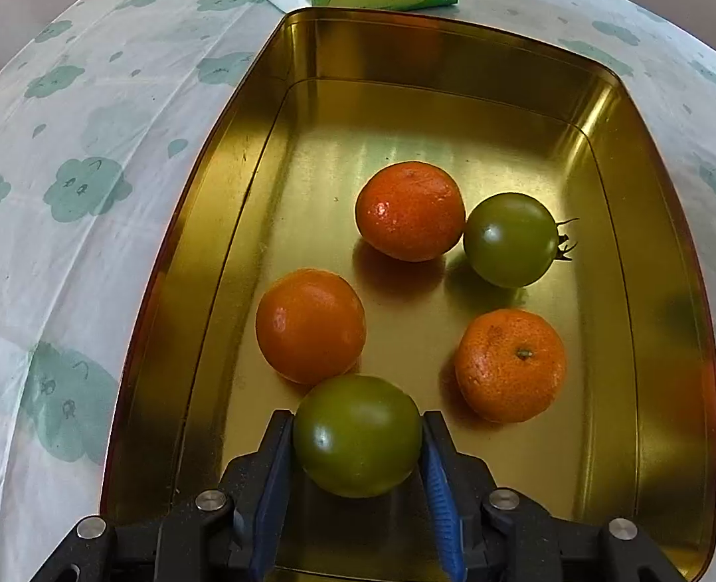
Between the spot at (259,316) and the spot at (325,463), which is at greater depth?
The spot at (259,316)
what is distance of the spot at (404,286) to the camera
158 millimeters
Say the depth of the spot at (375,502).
122 millimeters
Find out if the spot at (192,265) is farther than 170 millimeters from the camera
No
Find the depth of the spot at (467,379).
124 millimeters
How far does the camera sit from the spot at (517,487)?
125 millimeters
